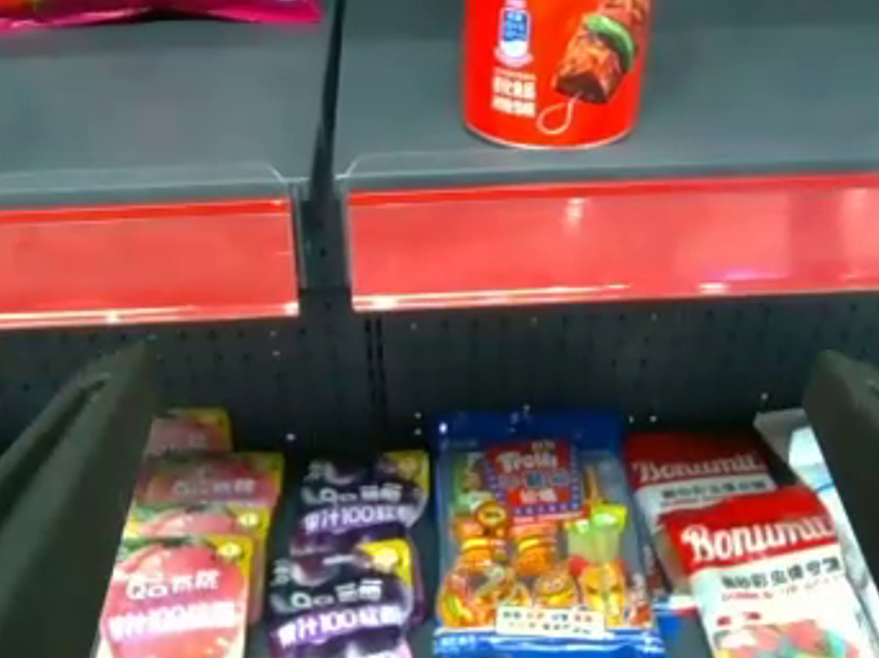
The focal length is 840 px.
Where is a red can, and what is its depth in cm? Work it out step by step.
Pixel: (559, 42)
Edges: (463, 43), (646, 43)
Span in the image = 646 − 463 = 183 px
Actual span ≈ 6.2 cm
Distance from the camera = focal length × actual span ÷ span in the image = 840 × 6.2 ÷ 183 = 28.5 cm
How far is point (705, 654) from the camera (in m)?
0.603
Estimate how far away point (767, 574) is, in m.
0.613
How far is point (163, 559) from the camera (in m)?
0.628
